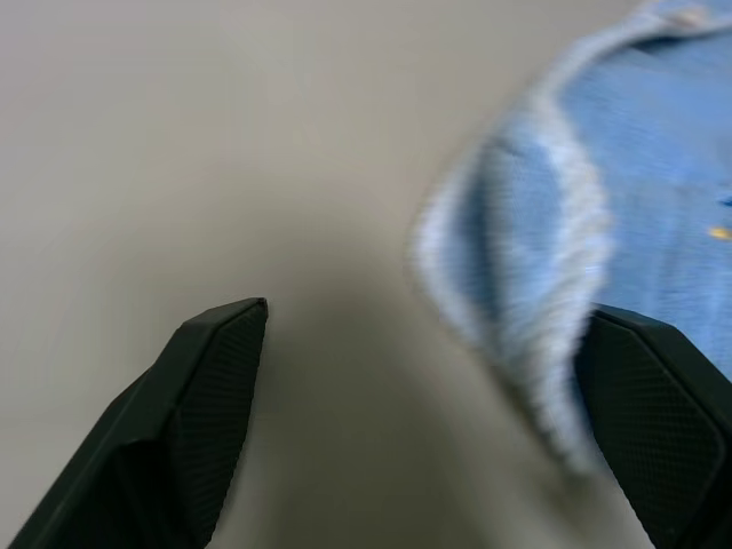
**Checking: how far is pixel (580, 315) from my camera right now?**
8.1 cm

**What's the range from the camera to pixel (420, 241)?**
10.7 cm

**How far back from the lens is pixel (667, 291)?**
9.7 cm

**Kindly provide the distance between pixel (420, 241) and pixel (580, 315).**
4.0 cm

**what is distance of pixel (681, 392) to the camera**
6.3 cm

